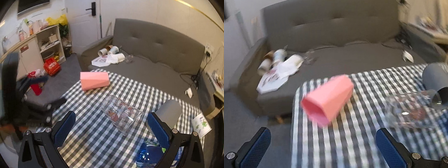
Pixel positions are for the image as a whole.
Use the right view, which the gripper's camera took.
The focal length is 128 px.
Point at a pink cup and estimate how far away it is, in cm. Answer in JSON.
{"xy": [327, 100], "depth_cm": 20.5}
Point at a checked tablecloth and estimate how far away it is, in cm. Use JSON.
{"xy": [348, 157], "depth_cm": 18.1}
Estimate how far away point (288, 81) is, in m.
0.717
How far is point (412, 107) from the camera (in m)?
0.165
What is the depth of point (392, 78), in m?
0.304
